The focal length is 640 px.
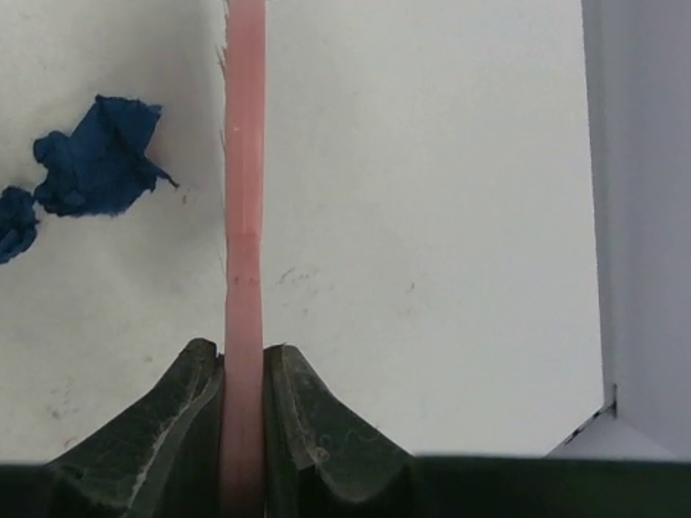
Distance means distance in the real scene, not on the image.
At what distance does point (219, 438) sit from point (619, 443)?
658mm

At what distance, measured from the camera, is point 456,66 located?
37.1 cm

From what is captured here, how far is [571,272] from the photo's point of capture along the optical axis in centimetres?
52.1

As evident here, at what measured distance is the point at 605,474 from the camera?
0.034 metres

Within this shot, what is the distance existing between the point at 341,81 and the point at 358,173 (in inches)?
2.10

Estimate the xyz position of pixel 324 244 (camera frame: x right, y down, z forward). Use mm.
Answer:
(-13, -8, 362)

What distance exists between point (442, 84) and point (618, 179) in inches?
8.14

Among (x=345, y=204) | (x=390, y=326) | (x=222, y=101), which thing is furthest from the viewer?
(x=390, y=326)

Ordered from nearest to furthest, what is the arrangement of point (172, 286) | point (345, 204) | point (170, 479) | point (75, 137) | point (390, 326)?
1. point (170, 479)
2. point (75, 137)
3. point (172, 286)
4. point (345, 204)
5. point (390, 326)

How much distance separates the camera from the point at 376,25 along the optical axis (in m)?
0.328

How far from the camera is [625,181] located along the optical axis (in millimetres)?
506

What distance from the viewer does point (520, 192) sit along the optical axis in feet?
1.467

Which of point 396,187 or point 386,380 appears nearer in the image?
point 396,187

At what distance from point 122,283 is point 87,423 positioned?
0.079 metres

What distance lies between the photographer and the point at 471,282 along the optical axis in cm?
45.4

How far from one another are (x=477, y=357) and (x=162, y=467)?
0.442 meters

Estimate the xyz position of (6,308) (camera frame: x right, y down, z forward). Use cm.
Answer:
(-15.1, 2.2, 26.6)

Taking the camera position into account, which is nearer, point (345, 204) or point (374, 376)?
point (345, 204)

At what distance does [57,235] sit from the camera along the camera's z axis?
26.8 cm

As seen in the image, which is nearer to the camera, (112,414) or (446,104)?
(112,414)

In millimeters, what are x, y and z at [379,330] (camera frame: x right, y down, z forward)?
(20, 46, 417)

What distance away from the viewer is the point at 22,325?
0.273 metres

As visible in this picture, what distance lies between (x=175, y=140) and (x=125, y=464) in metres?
0.234
